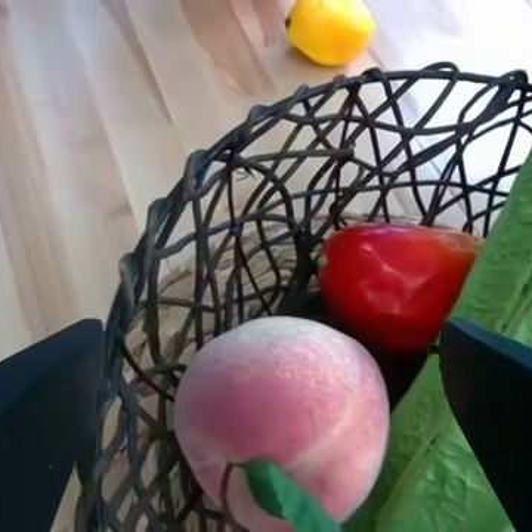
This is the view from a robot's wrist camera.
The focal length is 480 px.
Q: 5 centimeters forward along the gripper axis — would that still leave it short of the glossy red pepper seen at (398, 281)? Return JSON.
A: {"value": true}
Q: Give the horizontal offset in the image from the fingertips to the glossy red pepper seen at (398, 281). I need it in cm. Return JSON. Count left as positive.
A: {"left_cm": -6.2}
